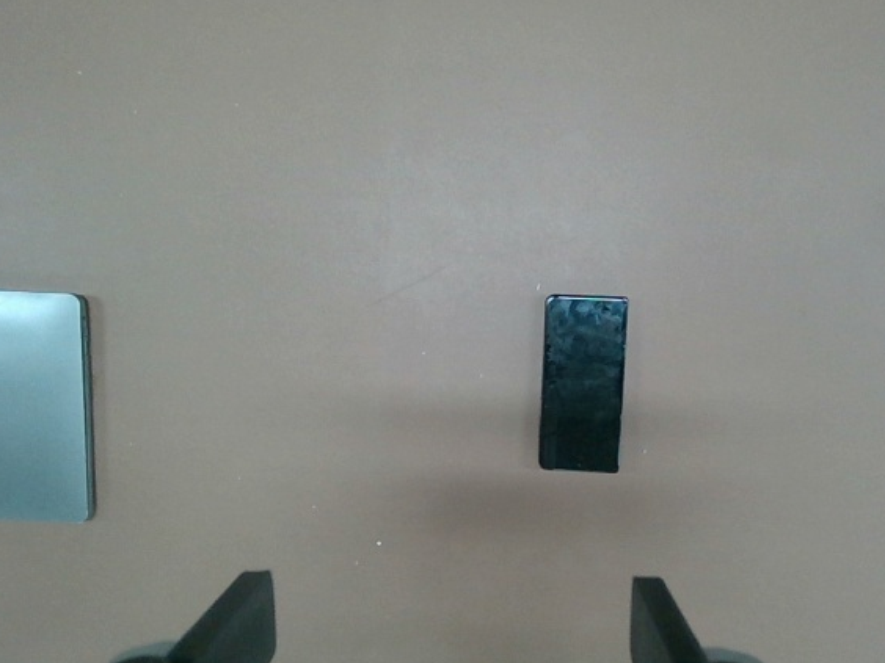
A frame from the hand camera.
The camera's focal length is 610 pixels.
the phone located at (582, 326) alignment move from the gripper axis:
8.9 centimeters to the right and 5.4 centimeters up
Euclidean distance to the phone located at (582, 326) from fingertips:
39.1 centimeters
